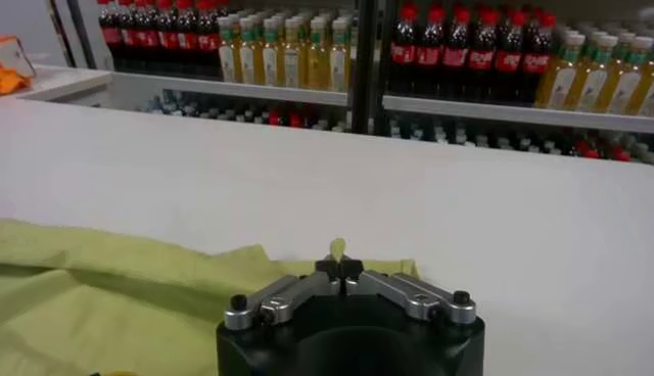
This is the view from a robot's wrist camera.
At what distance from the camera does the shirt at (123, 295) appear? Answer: around 275 millimeters
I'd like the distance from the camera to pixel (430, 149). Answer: around 520 millimeters
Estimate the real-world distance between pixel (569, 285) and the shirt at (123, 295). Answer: around 380 millimeters
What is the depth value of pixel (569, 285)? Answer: around 295 millimeters
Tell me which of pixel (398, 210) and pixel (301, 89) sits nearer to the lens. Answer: pixel (398, 210)
